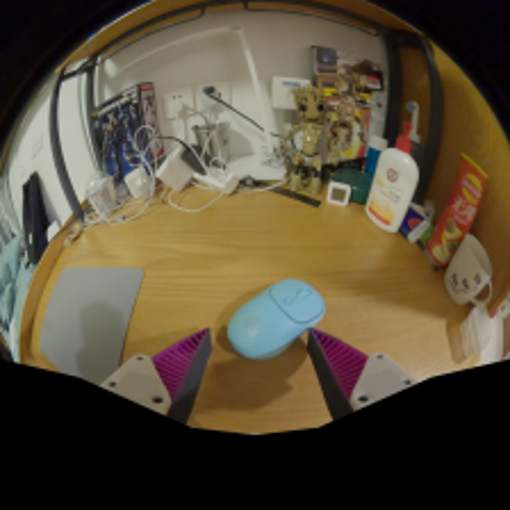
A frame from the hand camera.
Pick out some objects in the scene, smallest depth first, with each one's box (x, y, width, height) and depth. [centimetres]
- blue computer mouse: [228, 280, 98, 80], 16.4 cm
- white lotion pump bottle: [364, 123, 55, 109], 24.2 cm
- gold robot figurine: [282, 84, 44, 110], 29.8 cm
- blue robot model box: [93, 82, 69, 100], 34.2 cm
- small white digital thermometer: [326, 182, 25, 25], 35.0 cm
- dark green container: [332, 168, 41, 37], 36.4 cm
- white power adapter: [155, 146, 39, 45], 38.6 cm
- white power adapter: [125, 166, 25, 32], 40.5 cm

